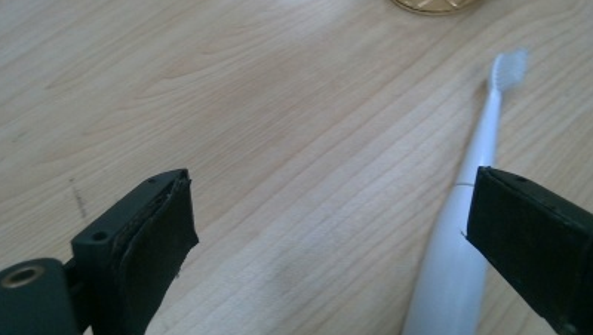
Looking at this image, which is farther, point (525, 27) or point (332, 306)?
point (525, 27)

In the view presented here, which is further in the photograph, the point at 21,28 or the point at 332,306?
the point at 21,28

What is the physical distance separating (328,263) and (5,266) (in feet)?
0.598

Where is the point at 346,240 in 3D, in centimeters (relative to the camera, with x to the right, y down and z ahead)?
(2.5, 3.6, 16.0)

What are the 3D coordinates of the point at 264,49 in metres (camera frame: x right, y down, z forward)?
(-0.021, -0.078, 0.213)

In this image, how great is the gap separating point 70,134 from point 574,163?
292mm

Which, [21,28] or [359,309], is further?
[21,28]

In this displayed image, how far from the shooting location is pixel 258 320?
0.152m

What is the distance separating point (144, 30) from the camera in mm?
235

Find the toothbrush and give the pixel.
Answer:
[463,215]

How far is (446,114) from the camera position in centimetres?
17.8

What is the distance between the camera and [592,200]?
0.497ft

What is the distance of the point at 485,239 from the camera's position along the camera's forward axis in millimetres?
90

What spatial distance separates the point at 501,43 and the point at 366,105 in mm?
89

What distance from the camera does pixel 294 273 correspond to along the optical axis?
0.158 m

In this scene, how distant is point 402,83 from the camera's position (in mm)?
189

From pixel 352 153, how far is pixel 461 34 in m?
0.104

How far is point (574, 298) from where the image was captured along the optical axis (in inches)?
2.53
